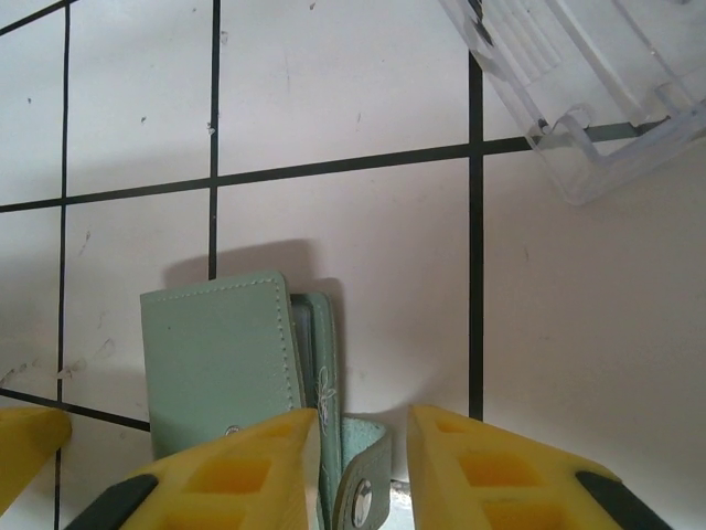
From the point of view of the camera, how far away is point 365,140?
0.457 ft

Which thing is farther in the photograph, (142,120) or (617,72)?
(142,120)

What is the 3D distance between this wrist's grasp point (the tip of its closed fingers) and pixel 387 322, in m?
0.046

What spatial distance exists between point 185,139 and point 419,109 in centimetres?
9.9

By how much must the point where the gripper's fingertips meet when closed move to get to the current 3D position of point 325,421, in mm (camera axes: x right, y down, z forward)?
(-10, 13, 43)

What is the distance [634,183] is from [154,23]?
0.635 feet

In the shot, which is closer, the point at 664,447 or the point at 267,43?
the point at 664,447

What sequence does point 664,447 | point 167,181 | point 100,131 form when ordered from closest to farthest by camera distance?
point 664,447, point 167,181, point 100,131

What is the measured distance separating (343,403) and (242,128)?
0.346 ft

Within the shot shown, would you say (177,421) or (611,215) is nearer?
(611,215)

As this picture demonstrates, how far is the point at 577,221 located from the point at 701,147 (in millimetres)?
30

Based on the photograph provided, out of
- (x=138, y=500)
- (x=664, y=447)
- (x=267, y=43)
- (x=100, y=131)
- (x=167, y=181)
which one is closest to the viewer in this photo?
(x=138, y=500)

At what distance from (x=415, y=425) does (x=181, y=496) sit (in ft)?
0.134

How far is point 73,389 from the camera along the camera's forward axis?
20.7cm

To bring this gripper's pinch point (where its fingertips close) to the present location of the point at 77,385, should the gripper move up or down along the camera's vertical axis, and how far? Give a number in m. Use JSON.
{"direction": "down", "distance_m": 0.021}

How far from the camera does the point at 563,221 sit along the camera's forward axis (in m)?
0.113

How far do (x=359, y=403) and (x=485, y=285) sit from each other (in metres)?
0.054

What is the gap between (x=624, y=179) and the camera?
0.106 m

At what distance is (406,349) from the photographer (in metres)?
0.131

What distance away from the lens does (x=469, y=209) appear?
4.88 inches

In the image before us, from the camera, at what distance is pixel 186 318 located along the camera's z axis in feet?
0.481

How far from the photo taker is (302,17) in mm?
151

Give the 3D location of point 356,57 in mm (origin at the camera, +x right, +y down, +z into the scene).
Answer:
(1, -69, 141)

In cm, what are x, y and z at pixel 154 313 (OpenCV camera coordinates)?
(-7.1, 1.6, 15.6)

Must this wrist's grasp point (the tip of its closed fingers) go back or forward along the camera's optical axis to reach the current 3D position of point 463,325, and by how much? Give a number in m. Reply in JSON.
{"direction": "forward", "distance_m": 0.031}

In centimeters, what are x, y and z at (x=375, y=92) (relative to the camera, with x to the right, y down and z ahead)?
(0.7, -5.6, 13.8)

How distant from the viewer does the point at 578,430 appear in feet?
0.361
